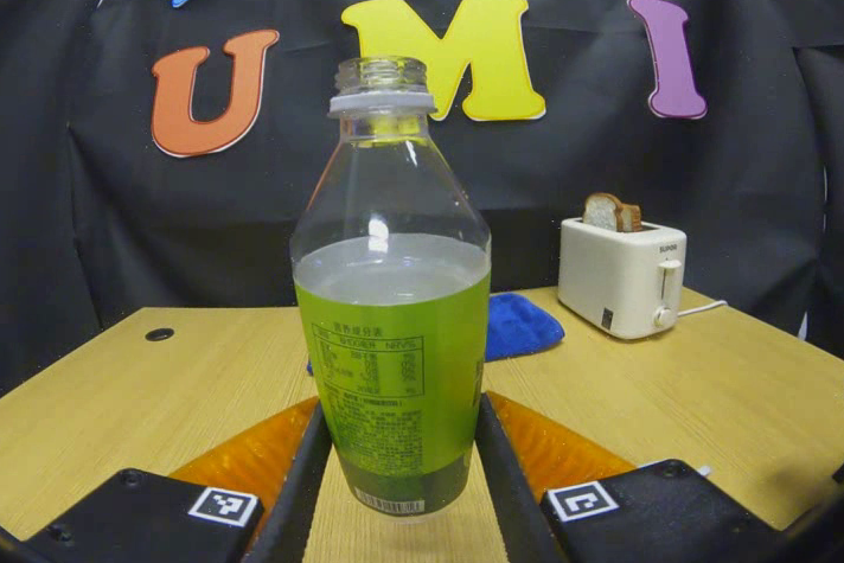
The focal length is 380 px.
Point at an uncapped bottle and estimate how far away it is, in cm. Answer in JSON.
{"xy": [392, 309], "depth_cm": 8.8}
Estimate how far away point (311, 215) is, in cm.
10.3
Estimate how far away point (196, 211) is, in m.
0.62
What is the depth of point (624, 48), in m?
0.53
